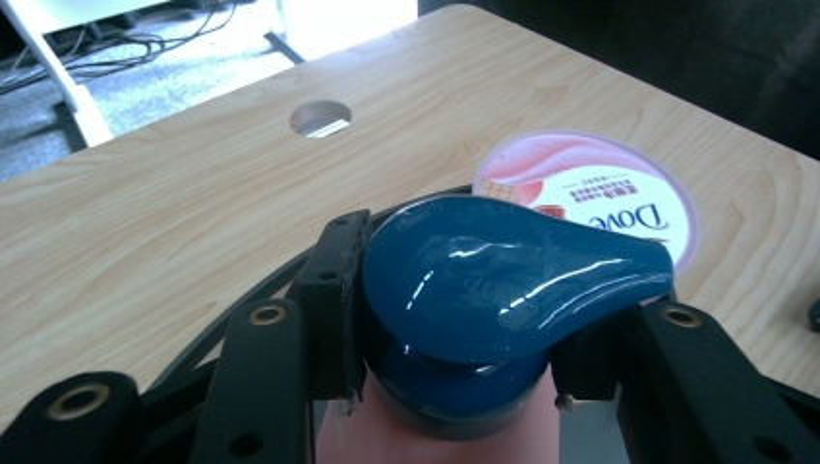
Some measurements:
1. What is the longest measurement of the glossy blue flip cap, in millimeters?
46
